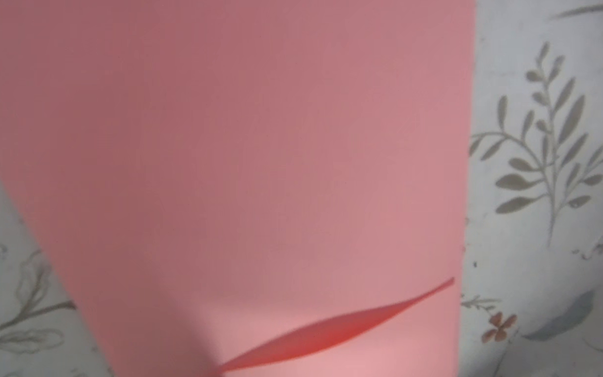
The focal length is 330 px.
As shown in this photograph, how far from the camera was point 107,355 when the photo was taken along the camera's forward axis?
7.0 centimetres

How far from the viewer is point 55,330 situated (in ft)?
0.21

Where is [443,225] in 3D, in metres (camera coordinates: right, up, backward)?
(0.036, -0.010, -0.103)

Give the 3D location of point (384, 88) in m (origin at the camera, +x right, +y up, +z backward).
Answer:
(0.017, 0.020, -0.083)

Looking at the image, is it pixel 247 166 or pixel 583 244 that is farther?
pixel 583 244

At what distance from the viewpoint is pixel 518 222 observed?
115 millimetres

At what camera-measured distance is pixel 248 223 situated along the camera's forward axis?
3.02 inches

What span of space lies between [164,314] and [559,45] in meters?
0.11

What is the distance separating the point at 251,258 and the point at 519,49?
77 mm

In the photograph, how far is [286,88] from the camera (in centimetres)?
7.4

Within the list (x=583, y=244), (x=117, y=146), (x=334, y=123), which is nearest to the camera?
(x=117, y=146)

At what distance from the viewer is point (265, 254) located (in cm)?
8.1

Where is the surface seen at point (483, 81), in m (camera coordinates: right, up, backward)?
(0.041, 0.023, -0.095)

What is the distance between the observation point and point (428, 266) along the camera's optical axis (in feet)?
0.34

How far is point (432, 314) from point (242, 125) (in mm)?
82

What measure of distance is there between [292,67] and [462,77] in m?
0.04

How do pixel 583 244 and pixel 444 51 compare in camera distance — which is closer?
pixel 444 51

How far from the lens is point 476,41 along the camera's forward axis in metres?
0.09

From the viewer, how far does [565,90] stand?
0.11m

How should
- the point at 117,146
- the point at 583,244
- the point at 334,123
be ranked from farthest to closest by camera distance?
the point at 583,244 > the point at 334,123 > the point at 117,146

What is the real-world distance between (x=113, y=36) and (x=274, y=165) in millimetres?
40

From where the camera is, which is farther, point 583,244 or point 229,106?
point 583,244
